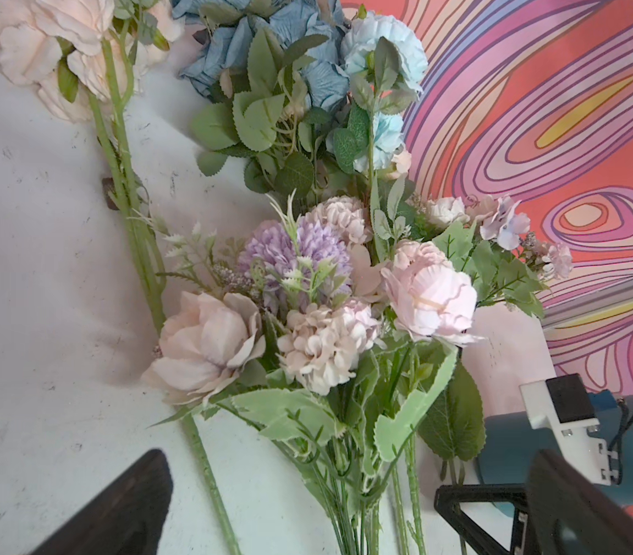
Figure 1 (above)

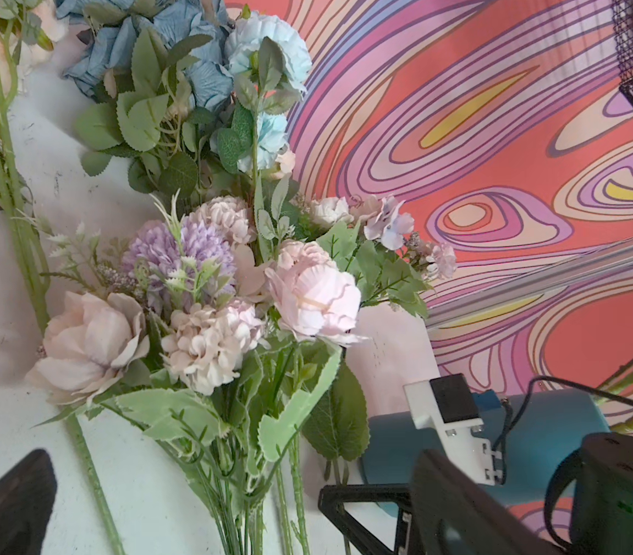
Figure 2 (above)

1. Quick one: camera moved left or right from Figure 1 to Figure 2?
Right.
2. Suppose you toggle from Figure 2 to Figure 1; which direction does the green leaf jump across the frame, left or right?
Right.
